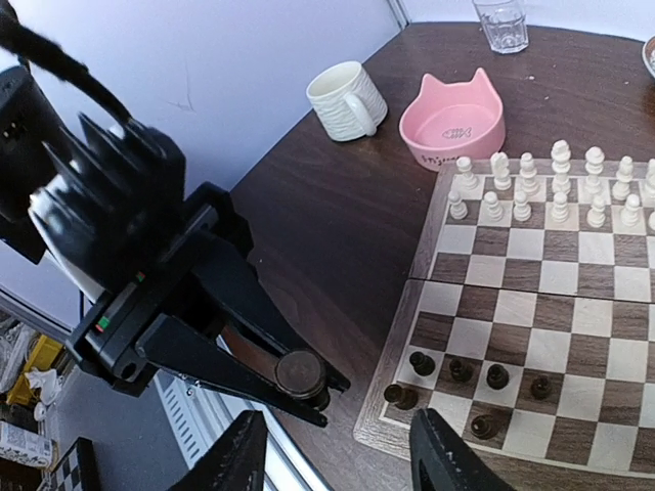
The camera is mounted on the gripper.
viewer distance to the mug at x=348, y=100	43 cm
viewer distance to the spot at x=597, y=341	19 cm
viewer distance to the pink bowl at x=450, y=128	40 cm
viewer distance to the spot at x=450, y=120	41 cm
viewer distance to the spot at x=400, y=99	50 cm
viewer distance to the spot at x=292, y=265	41 cm
